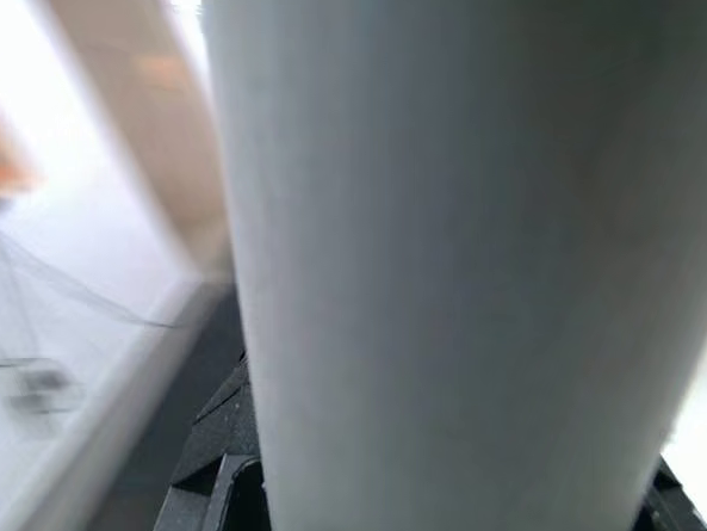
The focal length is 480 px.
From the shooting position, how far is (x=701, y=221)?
0.044 m

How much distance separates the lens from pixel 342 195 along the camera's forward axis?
44 mm

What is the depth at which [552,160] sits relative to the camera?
0.039m

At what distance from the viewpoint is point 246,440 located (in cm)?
6.6

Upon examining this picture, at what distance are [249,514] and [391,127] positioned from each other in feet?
0.170

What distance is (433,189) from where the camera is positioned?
0.135 ft

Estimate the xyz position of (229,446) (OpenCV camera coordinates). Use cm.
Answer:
(-1.7, 2.5, 6.6)

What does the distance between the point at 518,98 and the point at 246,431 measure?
5.5cm

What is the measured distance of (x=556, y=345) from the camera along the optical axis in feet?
0.149

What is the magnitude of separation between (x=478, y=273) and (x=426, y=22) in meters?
0.021

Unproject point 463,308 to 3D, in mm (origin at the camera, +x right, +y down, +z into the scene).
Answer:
(10, 4, 44)

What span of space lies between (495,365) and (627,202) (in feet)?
0.062

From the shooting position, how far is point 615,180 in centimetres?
4.0

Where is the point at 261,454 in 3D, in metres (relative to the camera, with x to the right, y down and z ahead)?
(-0.012, 0.024, 0.062)

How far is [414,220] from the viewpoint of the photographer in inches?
1.67

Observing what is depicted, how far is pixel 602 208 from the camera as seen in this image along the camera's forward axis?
41mm

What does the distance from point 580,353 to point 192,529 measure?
0.049 m
